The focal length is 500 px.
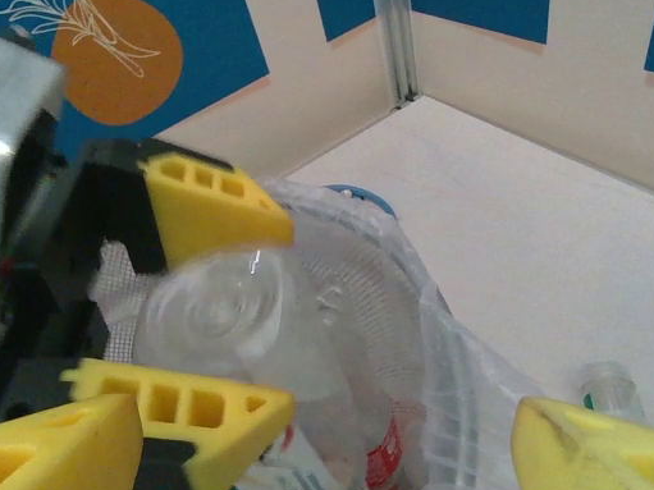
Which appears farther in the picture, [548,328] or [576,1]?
[576,1]

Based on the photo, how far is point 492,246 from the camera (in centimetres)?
58.9

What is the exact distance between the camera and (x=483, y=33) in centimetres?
70.0

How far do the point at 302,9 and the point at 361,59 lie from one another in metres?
0.14

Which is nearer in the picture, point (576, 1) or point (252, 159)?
point (576, 1)

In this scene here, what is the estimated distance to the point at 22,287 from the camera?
15.4 centimetres

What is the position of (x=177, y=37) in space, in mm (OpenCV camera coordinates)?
(-196, -271, 648)

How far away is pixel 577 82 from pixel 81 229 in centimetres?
62.4

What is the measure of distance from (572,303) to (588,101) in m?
0.27

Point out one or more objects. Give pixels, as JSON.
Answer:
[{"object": "small clear container", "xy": [612, 388]}, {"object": "clear bottle", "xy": [214, 298]}]

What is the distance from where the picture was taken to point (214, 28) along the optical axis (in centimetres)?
66.9

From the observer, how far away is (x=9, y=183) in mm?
123

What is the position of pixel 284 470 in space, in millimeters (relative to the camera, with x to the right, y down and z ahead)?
(-14, 76, 170)

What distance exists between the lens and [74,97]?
613 millimetres

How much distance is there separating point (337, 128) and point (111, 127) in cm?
37.6

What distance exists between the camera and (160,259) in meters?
0.22

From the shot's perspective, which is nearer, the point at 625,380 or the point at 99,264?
the point at 99,264

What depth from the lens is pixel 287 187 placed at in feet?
0.91
